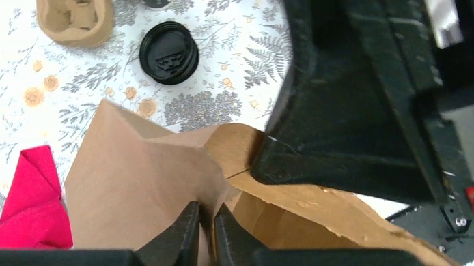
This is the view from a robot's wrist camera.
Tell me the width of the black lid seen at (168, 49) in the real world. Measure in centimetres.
9.1

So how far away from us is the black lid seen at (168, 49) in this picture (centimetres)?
46.8

